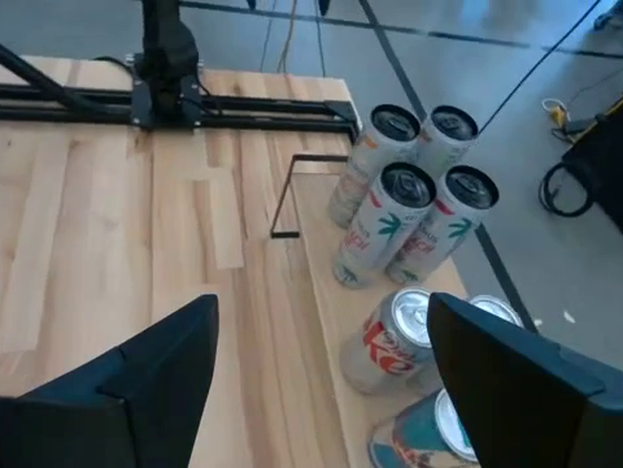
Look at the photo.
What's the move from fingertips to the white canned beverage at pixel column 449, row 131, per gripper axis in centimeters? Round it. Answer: right 16 centimeters, up 0 centimeters and forward 37 centimeters
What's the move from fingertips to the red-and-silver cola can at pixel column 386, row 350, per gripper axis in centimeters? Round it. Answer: right 7 centimeters, down 16 centimeters and forward 20 centimeters
